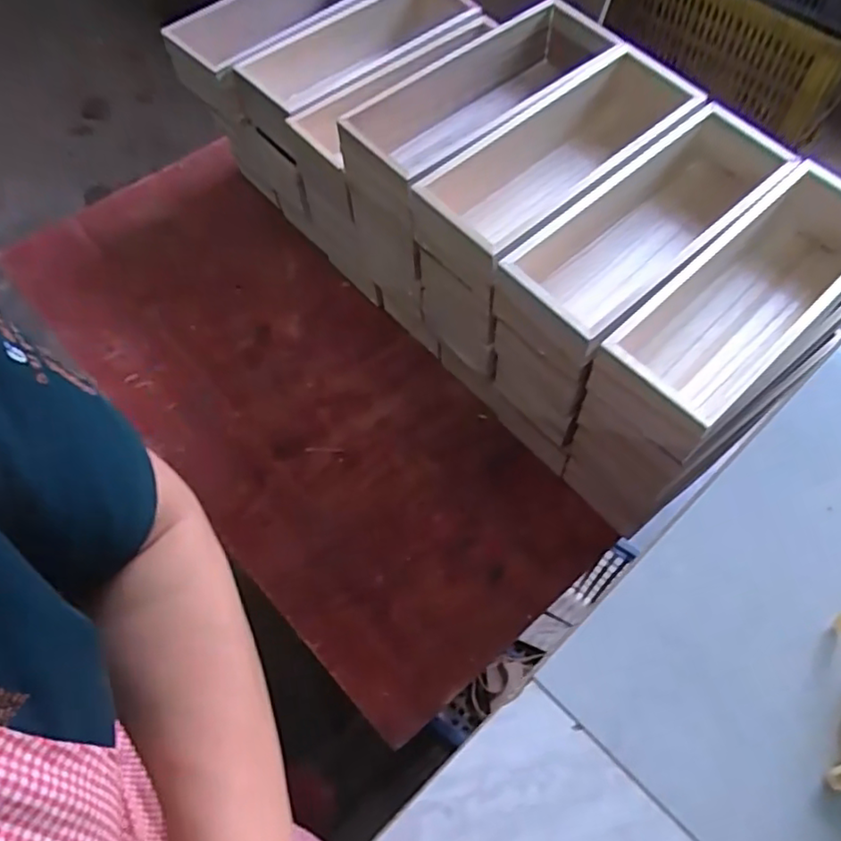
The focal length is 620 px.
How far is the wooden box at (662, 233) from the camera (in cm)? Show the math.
Opposite edges: (531, 321), (743, 124)
Real size ≈ 25.9 cm
Size in the image = sqrt((743 - 531)^2 + (321 - 124)^2) = 289 px
Depth = focal length * real size / size in the image = 620 * 25.9 / 289 = 55.6 cm
